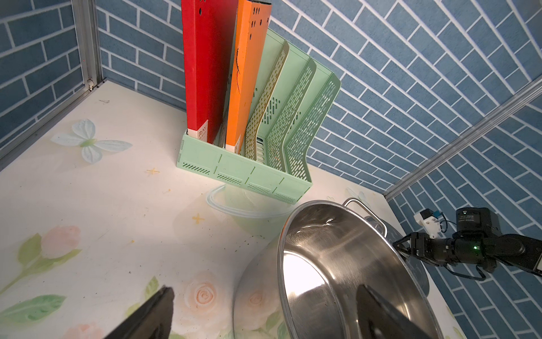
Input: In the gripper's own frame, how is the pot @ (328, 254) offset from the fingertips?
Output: Right by 5.4 inches, down by 9.0 inches, forward by 9.3 inches.
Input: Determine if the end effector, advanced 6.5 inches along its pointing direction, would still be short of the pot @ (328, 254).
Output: Yes.
